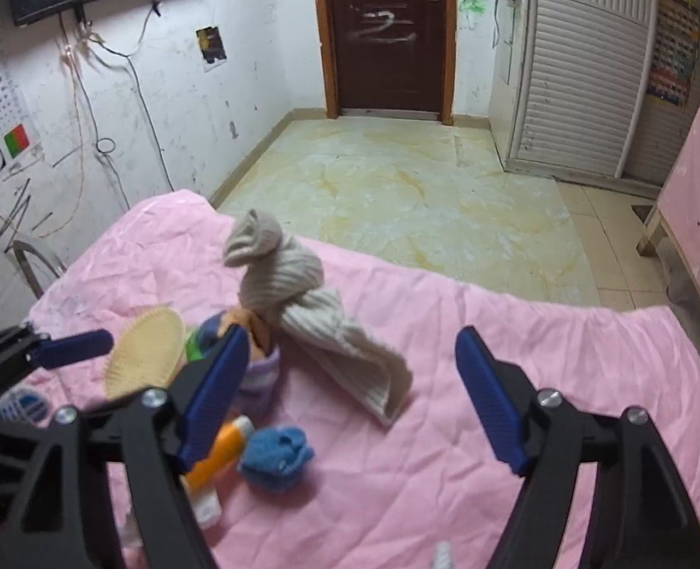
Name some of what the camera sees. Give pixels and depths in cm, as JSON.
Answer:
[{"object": "dark wooden door", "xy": [387, 7], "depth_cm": 160.6}, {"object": "louvred wardrobe", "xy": [581, 67], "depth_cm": 109.5}]

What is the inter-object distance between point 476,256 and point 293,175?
3.514 ft

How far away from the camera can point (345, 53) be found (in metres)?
1.909

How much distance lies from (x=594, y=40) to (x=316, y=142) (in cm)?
177.3

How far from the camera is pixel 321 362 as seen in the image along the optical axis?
19.5 centimetres

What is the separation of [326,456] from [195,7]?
67.58 inches

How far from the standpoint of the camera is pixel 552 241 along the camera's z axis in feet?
4.262

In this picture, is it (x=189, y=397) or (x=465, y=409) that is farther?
(x=465, y=409)

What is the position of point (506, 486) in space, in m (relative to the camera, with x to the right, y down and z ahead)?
(0.081, 0.110, 0.141)

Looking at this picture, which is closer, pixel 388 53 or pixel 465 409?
pixel 465 409

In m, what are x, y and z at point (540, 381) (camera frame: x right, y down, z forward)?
(0.115, 0.062, 0.176)

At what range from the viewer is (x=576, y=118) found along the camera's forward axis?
51.61 inches

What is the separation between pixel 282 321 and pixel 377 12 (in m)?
2.294

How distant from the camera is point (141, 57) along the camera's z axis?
0.859 metres

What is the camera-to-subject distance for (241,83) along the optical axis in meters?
1.585

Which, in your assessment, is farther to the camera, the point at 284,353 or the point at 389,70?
the point at 389,70

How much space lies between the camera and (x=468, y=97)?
1952 millimetres

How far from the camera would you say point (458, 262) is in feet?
4.155
